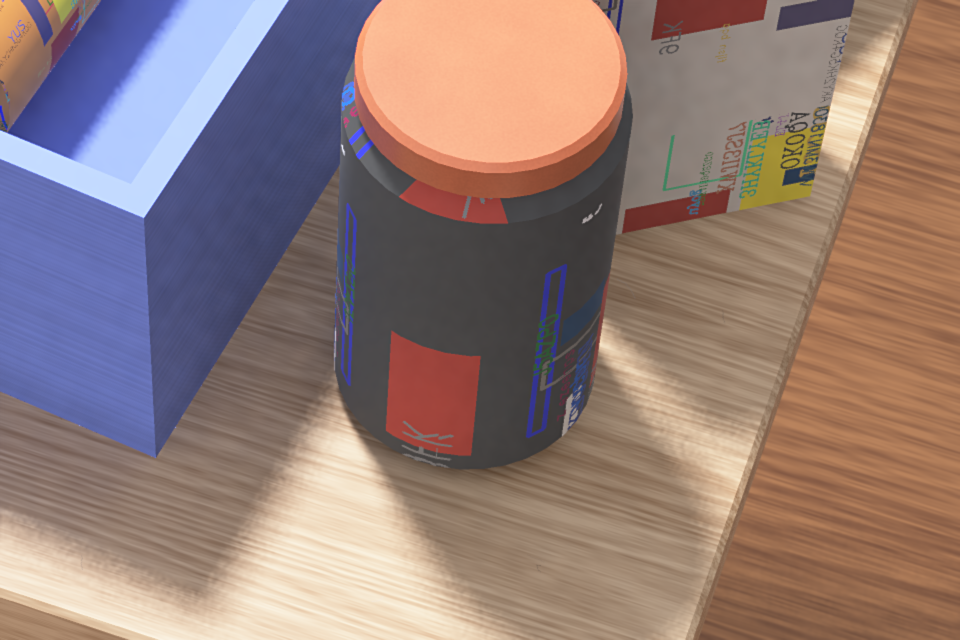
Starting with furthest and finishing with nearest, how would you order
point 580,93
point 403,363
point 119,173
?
point 119,173
point 403,363
point 580,93

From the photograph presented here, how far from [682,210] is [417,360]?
0.138m

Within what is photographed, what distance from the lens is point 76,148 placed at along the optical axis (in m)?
1.035

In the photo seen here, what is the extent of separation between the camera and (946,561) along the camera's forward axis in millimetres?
2071

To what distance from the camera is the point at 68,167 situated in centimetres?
88.4

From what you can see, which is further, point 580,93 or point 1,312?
point 1,312

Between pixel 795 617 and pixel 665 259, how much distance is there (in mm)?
1045

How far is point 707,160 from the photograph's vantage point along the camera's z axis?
101.0 centimetres

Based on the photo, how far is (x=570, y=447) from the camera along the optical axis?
0.984 metres

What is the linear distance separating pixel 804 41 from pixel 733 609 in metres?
1.102

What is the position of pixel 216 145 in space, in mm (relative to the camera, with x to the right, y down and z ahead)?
(-74, -49, 911)

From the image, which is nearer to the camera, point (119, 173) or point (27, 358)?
point (27, 358)

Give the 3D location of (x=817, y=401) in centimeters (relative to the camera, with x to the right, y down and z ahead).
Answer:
(22.2, 5.4, 213.6)

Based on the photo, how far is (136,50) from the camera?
106.0 cm

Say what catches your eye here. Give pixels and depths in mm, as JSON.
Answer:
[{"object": "jar", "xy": [477, 222], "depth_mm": 870}]

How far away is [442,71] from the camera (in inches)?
34.38

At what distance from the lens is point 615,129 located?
2.881 feet

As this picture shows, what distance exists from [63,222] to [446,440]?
0.137 meters
